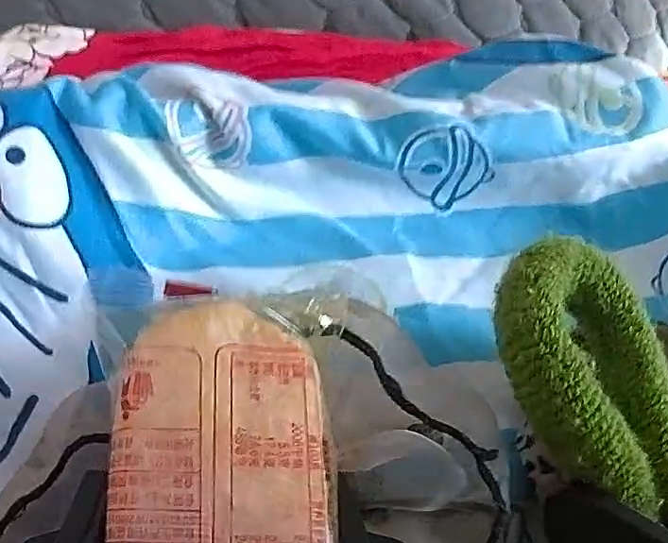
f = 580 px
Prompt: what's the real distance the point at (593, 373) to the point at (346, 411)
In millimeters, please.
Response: 54

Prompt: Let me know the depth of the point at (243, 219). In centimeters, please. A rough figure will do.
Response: 19

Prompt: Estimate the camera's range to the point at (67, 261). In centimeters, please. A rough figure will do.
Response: 16

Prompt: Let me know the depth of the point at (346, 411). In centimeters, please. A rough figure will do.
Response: 11

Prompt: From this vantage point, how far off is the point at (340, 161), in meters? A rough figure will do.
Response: 0.20

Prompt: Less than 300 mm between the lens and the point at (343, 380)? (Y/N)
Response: Y

